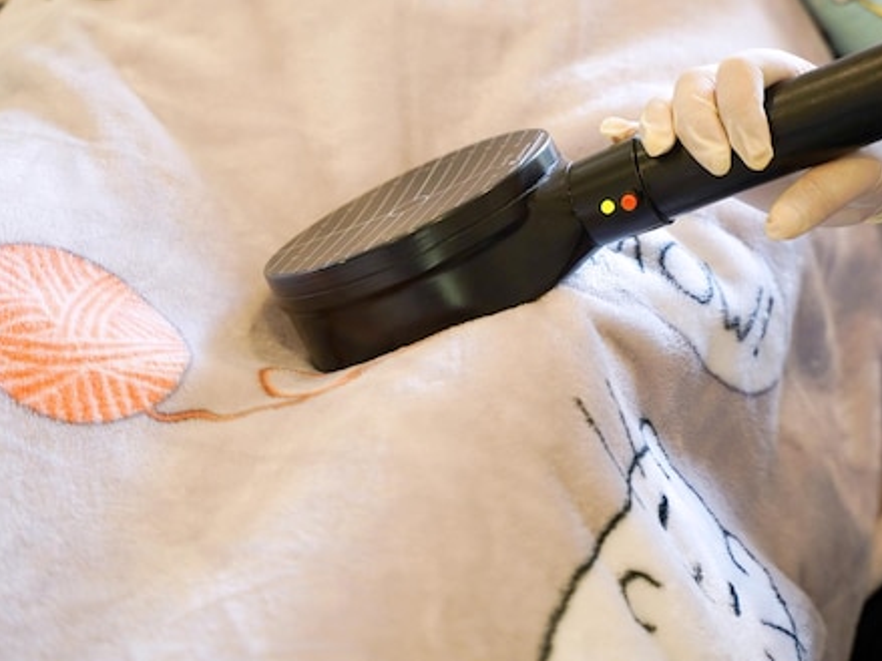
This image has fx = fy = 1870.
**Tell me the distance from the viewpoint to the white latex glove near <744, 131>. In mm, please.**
Approximately 927 mm.

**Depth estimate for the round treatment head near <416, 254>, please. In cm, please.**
Approximately 94.6 cm.

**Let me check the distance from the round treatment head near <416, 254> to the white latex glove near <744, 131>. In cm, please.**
Approximately 17.5 cm.

